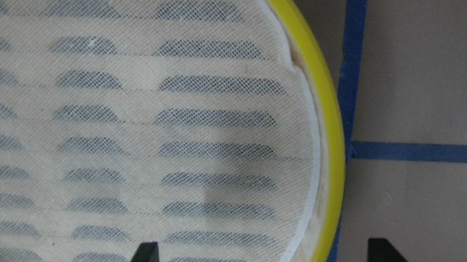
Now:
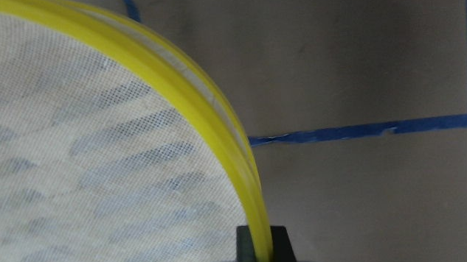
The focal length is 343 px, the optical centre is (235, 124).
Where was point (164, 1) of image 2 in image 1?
out of view
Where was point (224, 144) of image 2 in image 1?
moved
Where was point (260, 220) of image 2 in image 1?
moved
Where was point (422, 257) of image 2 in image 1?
out of view
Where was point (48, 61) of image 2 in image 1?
out of view
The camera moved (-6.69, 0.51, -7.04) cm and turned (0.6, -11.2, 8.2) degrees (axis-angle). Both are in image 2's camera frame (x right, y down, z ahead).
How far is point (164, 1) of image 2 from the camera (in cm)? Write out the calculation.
Same point in image 1: out of view, so can't triangulate
Depth ≈ 25.8 cm
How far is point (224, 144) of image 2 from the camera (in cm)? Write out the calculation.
Same point in image 1: it moved, so can't triangulate
Depth ≈ 11.3 cm
